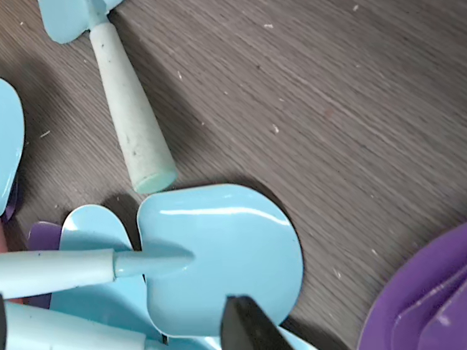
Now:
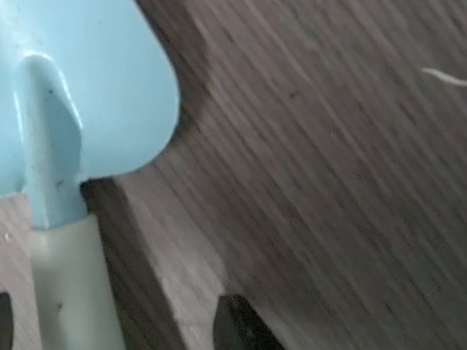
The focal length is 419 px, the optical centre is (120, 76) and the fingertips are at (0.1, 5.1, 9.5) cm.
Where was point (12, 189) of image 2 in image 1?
[82, 31]
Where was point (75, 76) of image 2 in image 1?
out of view
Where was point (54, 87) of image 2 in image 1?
out of view
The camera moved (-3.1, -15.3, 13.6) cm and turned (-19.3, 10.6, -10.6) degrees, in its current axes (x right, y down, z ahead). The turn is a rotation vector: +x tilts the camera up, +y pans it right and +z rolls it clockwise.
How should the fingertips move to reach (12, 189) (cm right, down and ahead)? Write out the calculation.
Match in image 1: (82, 31)
Lens distortion: small
Corrected for the turn = (82, 31) rotated by (19.3, -10.6, 10.6) degrees = (18, -143)
Disparity in y = -143 - 189 = -332 px
Pixels from centre = -143 - 76 = -219 px
Depth = (focal length * move down - pixels from centre * move ahead) / disparity = (419 * (-15.3) - (-219) * 13.6) / (-332) = (-6410.7 - (-2978.4)) / (-332) = -3432.3 / (-332) = 10.3 cm
Right of the camera ≈ -2.6 cm
Down from the camera ≈ 2.6 cm
Offset = (right, down, depth) - fingertips = (-2.6, 2.6, 10.3) - (0.1, 5.1, 9.5) = (-2.7, -2.5, 0.8) cm
Between the fingers? no
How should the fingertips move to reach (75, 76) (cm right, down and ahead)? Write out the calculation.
Match in image 1: out of view, so can't triangulate
Depth by eye ≈ 9.4 cm
Right of the camera = (x - centre x) * depth / focal length = (75 - 120) * 9.4 / 419 = -1.0 cm
Down from the camera = (y - centre y) * depth / focal length = (76 - 76) * 9.4 / 419 = 0.0 cm
Offset = (right, down, depth) - fingertips = (-1.0, 0.0, 9.4) - (0.1, 5.1, 9.5) = (-1.1, -5.1, -0.1) cm
Between the fingers? no
